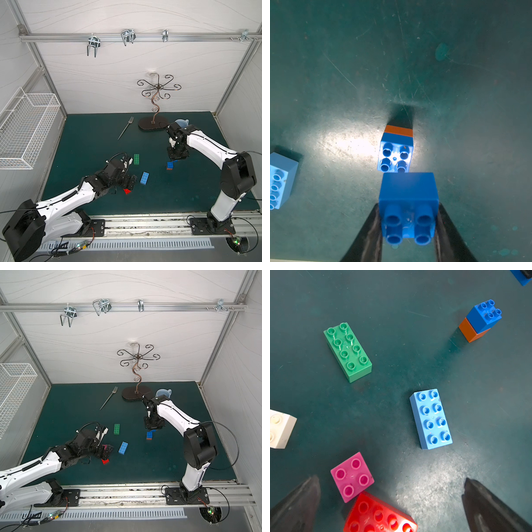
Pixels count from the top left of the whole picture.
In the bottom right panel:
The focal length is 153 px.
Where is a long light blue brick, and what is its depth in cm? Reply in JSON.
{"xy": [430, 418], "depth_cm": 17.5}
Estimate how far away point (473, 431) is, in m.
0.20
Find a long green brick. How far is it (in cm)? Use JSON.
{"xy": [348, 351], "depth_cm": 17.6}
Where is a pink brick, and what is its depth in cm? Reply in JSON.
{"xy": [352, 476], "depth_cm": 14.5}
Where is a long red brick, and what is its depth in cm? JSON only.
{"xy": [379, 520], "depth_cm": 13.7}
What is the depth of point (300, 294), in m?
0.21
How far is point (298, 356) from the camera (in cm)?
18.7
